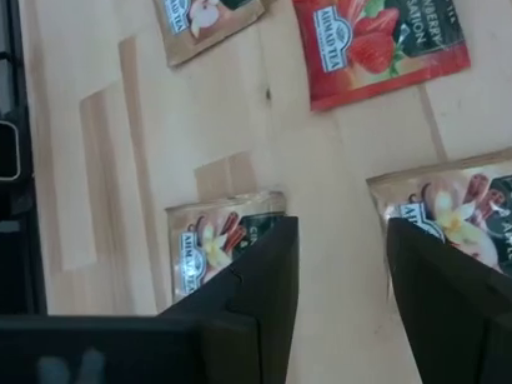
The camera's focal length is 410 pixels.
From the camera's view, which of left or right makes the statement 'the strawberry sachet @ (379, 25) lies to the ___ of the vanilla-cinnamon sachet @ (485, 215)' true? left
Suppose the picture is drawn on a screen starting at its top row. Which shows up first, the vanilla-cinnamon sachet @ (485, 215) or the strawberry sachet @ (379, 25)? the strawberry sachet
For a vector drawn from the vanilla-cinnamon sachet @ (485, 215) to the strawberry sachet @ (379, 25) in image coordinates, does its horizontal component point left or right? left
